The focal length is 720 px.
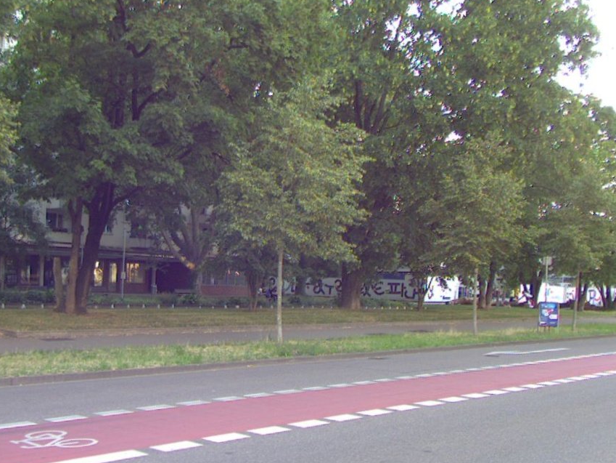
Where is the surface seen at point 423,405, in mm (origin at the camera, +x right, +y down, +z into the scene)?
(1504, 2246, 10102)

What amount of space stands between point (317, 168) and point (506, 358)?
6.32 m

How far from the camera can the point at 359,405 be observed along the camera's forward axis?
32.3 feet

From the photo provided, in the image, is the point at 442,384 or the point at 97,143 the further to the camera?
the point at 97,143

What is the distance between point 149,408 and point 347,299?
2529 centimetres

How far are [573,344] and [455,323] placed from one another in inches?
320

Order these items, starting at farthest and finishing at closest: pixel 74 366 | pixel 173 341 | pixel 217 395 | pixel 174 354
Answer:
1. pixel 173 341
2. pixel 174 354
3. pixel 74 366
4. pixel 217 395

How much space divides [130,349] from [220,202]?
4.14m

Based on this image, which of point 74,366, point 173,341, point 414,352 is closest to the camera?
point 74,366

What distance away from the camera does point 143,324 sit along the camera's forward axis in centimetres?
2081

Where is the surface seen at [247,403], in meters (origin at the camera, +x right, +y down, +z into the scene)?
(-0.80, 2.20, 9.57)

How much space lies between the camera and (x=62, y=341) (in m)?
16.3

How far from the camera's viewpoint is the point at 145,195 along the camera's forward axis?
25.1 m

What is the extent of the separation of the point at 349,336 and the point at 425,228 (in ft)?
33.9

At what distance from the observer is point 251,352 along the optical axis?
16099 mm

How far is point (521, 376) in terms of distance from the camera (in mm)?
14360

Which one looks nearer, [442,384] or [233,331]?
[442,384]

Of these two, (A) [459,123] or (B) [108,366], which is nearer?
(B) [108,366]

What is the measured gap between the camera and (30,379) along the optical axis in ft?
35.9

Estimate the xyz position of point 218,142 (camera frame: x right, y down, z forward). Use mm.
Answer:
(-2310, -2201, 18766)

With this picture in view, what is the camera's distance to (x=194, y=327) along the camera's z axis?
71.2ft

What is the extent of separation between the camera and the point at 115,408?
862cm

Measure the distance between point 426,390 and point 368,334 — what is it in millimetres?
12003
